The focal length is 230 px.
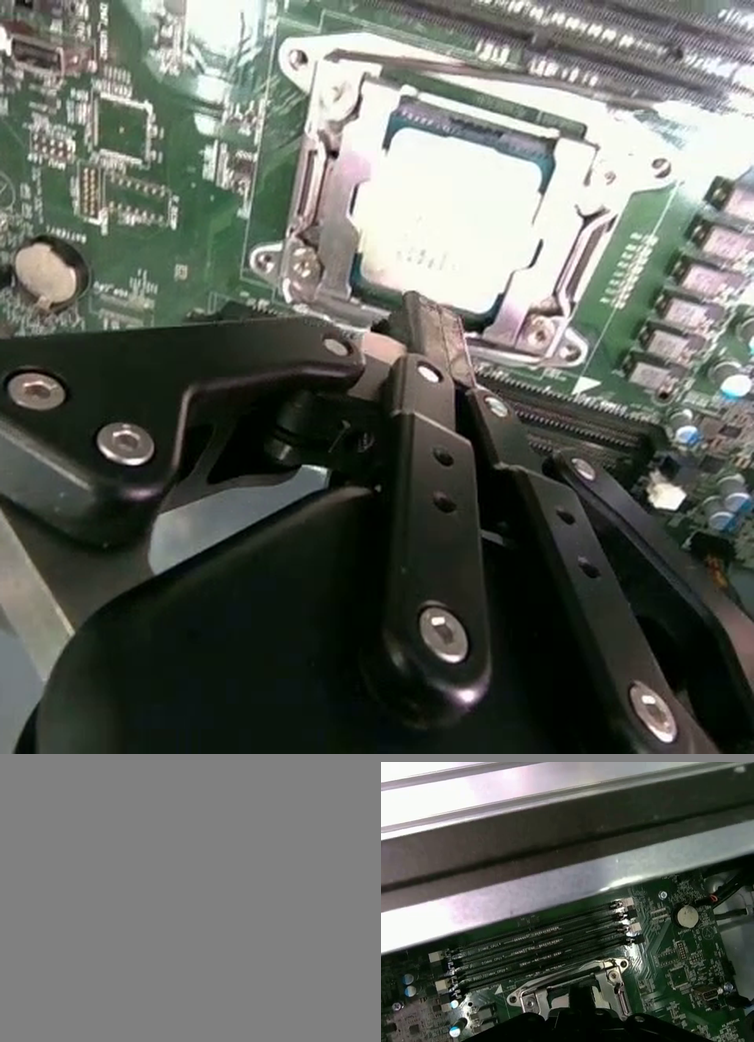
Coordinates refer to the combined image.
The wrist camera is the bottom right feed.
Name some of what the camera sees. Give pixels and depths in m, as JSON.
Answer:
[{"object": "bracket", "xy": [609, 976], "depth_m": 0.188}]

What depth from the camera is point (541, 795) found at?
0.217 metres

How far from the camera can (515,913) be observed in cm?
4.1

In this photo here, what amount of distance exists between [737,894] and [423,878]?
10.97 inches

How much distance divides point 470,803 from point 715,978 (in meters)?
0.272

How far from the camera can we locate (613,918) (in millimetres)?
194

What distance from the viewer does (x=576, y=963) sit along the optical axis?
190 mm

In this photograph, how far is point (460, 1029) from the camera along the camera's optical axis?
0.172 m

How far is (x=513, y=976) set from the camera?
0.184m

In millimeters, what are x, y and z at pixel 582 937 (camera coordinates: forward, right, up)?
(192, 13, -27)

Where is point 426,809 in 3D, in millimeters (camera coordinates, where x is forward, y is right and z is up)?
(202, -124, 85)

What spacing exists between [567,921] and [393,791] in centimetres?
19.0

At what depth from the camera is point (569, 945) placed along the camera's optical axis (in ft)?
0.624

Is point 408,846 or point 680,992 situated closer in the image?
point 408,846

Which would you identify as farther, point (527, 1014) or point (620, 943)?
point (620, 943)

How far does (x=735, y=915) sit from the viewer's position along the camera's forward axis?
23.1cm

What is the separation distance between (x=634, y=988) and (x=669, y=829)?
177 mm

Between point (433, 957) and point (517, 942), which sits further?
point (517, 942)
